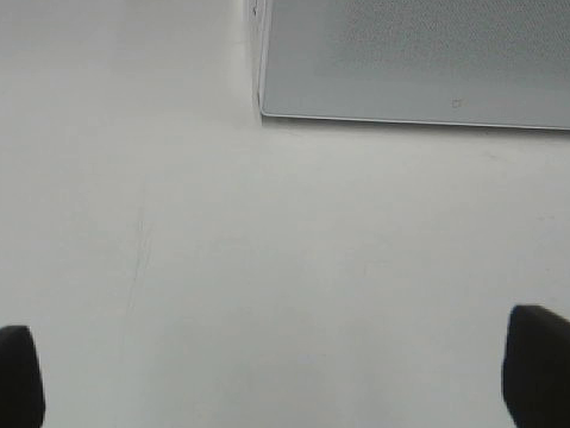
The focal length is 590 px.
Distance of the surface at 118,49 from the lens? (Unit: inches) Reply in plain English.
The camera is 23.6 in from the surface at 118,49.
Report the depth value at the surface at 265,337. (Unit: inches) Reply in plain English.
Around 15.9 in.
Tell me the distance from the viewpoint to the surface at 31,362. (Unit: inches) Reply in plain English.
The surface at 31,362 sits about 4.6 in away.
